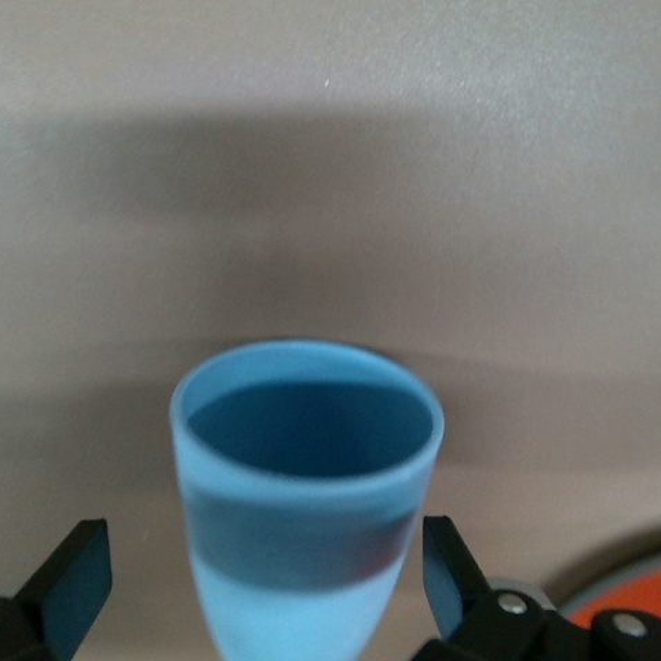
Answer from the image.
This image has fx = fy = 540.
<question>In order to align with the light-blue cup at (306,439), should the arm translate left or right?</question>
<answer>right</answer>
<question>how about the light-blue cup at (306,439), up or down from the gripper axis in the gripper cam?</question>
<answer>up</answer>
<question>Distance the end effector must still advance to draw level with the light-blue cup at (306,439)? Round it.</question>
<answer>around 3cm</answer>
